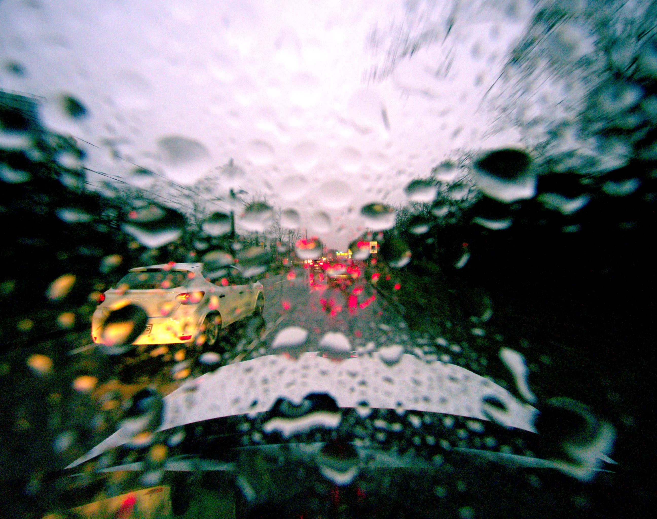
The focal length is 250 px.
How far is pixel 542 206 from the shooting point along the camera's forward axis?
9.01 meters

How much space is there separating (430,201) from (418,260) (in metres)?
6.41

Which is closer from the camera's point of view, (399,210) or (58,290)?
(58,290)

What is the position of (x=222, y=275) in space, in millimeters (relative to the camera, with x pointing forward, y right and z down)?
(4538, -2034, 314)

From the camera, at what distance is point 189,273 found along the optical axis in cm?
382

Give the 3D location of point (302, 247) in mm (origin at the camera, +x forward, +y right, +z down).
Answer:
(51892, -6400, -2202)

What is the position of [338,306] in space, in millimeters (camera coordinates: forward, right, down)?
(13597, 315, 2664)

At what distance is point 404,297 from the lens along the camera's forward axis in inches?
349

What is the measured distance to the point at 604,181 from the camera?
7.41 m

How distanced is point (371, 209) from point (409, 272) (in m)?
19.0

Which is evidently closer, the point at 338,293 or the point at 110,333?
the point at 110,333

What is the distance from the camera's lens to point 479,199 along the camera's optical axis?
37.0 feet

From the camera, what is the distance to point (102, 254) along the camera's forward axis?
36339mm

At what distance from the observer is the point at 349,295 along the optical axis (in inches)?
540

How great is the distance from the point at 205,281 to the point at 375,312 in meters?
33.6

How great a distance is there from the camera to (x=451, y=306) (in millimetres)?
7222

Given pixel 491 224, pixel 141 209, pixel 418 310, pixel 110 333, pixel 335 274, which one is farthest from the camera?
pixel 141 209

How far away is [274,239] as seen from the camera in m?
28.5

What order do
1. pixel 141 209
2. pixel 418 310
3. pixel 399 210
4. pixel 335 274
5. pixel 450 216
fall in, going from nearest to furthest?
pixel 418 310
pixel 450 216
pixel 335 274
pixel 141 209
pixel 399 210

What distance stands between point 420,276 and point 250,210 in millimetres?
16063

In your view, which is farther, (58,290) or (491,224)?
(58,290)

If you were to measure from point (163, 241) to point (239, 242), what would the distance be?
3165 cm

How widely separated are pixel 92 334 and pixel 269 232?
85.0ft
